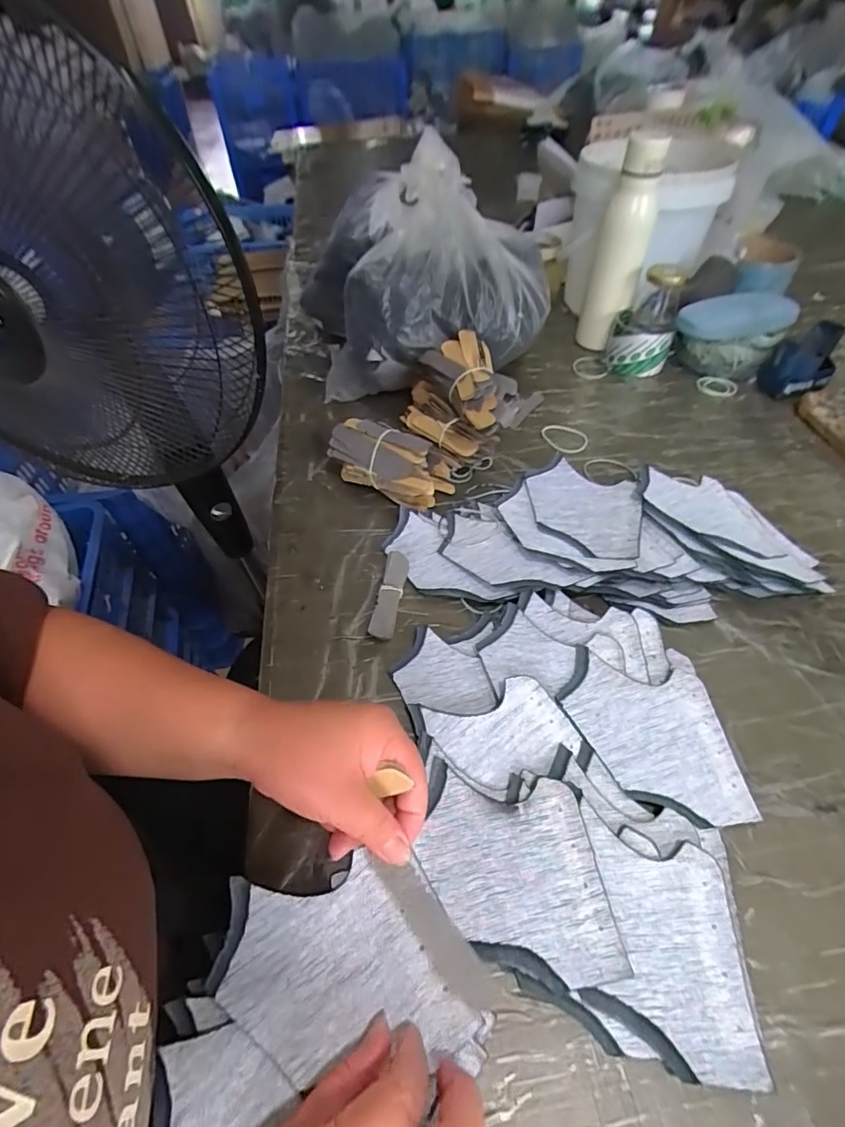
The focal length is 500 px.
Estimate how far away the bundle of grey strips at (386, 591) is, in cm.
43.6
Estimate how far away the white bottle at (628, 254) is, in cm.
66.7
